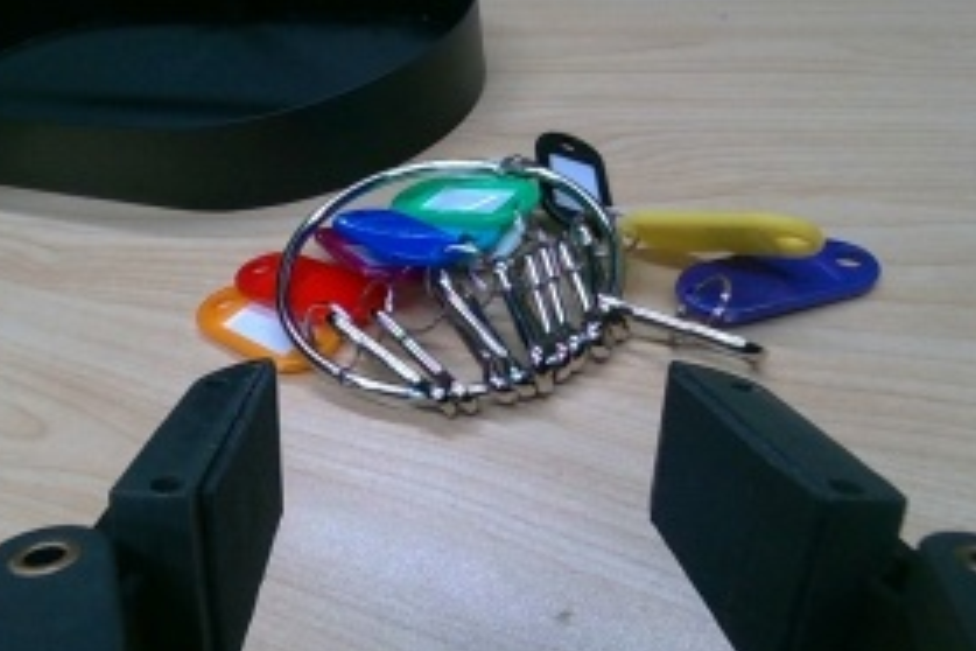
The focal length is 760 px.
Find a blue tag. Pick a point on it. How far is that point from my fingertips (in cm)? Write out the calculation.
Where the fingertips would meet: pixel (468, 435), depth ≈ 11.2 cm
Blue tag: pixel (736, 292), depth ≈ 17.4 cm
Forward = object depth - fingertip depth = 17.4 - 11.2 = 6.2 cm
Right of the fingertips ≈ 6.6 cm
Down from the fingertips ≈ -2.9 cm
Total distance = sqrt(forward^2 + right^2 + down^2) = sqrt(6.2^2 + 6.6^2 + (-2.9)^2) = 9.5 cm
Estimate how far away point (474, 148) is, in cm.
25.2
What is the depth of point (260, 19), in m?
0.364
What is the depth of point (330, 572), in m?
0.148
